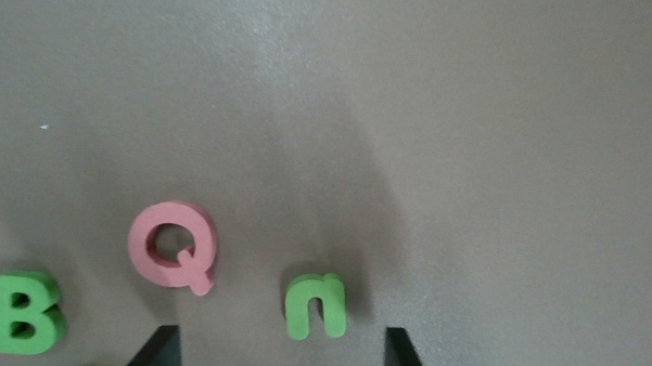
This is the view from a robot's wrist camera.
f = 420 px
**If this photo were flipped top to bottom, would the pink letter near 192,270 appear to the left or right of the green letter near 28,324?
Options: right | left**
right

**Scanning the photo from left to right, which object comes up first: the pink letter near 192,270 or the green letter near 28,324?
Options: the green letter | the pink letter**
the green letter

